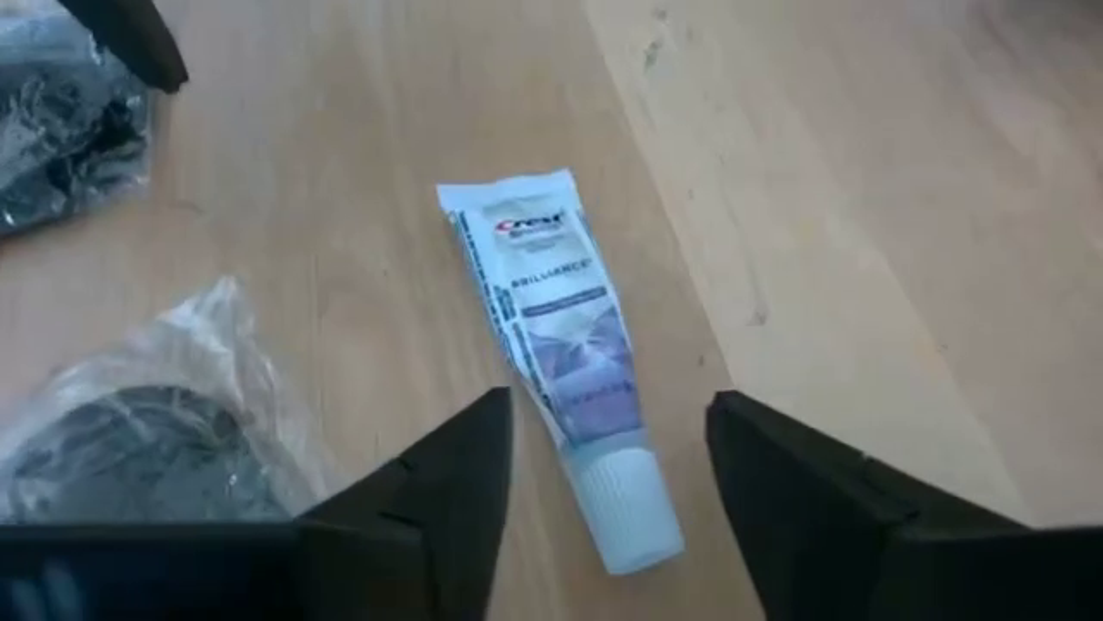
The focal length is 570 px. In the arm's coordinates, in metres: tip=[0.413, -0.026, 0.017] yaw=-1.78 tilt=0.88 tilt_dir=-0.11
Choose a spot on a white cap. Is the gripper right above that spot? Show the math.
White cap: at (617, 483)
Spot straight below the gripper: (612, 429)
Error right in the picture ≈ 0.000 m
Error up in the picture ≈ -0.011 m
Picture right, in the arm's axes = (cos(yaw), sin(yaw)) = (cos(-1.78), sin(-1.78)) = (-0.208, -0.978)
Picture up, in the arm's axes = (-sin(yaw), cos(yaw)) = (0.978, -0.208)
Move = error right × picture right + error up × picture up = 0.000 × (-0.208, -0.978) + (-0.011) × (0.978, -0.208) = (-0.011, 0.002) m
Goal = tip + move = (0.413, -0.026) + (-0.011, 0.002) = (0.402, -0.024) m
Distance to move = √((-0.011)² + 0.002²) = 0.011 m
Lined up (within 0.02 m)? 0.011 < 0.02, so yes
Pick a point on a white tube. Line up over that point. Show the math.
White tube: at (519, 218)
Spot straight below the gripper: (612, 429)
Error right in the picture ≈ -0.020 m
Error up in the picture ≈ 0.052 m
Picture right, in the arm's axes = (cos(yaw), sin(yaw)) = (cos(-1.78), sin(-1.78)) = (-0.208, -0.978)
Picture up, in the arm's axes = (-sin(yaw), cos(yaw)) = (0.978, -0.208)
Move = error right × picture right + error up × picture up = -0.020 × (-0.208, -0.978) + 0.052 × (0.978, -0.208) = (0.055, 0.009) m
Goal = tip + move = (0.413, -0.026) + (0.055, 0.009) = (0.468, -0.017) m
Distance to move = √(0.055² + 0.009²) = 0.056 m
Already lined up (within 0.02 m)? 0.056 ≥ 0.02, so no
